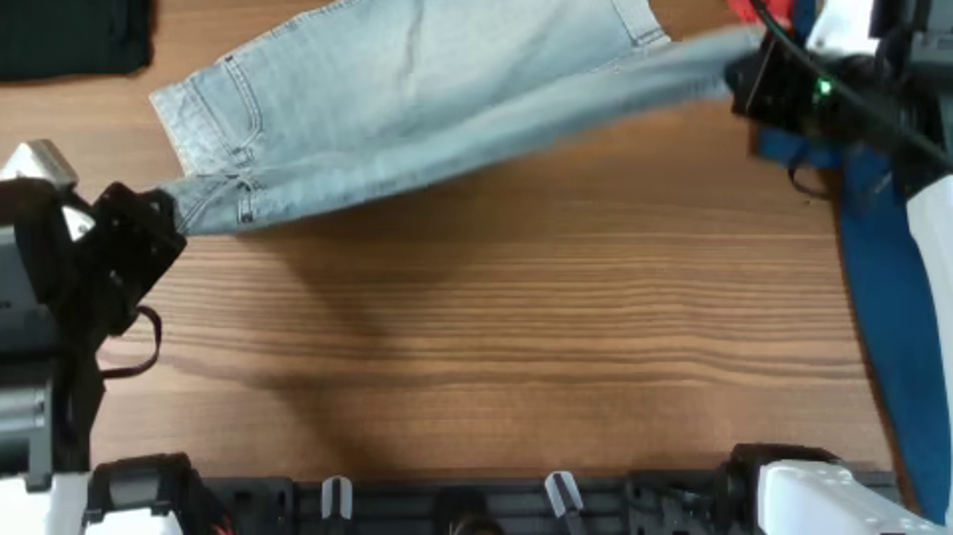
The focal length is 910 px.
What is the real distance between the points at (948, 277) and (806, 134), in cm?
19.8
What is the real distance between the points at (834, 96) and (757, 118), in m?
0.059
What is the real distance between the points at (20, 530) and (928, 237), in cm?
48.9
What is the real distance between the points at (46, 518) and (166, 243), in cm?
20.8
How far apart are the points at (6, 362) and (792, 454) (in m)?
0.556
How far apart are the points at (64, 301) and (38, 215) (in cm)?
6.8
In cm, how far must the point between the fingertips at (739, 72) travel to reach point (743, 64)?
1.4
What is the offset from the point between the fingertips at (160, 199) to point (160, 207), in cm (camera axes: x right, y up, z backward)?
0.5, -0.6, 1.6
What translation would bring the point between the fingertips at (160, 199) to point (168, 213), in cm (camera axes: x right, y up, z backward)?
1.2, -1.0, 1.9
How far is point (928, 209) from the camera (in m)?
0.468
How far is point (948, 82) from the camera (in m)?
0.468
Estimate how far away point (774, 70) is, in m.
0.622
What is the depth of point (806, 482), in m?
0.628
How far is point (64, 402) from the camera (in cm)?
48.7
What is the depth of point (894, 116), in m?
0.477
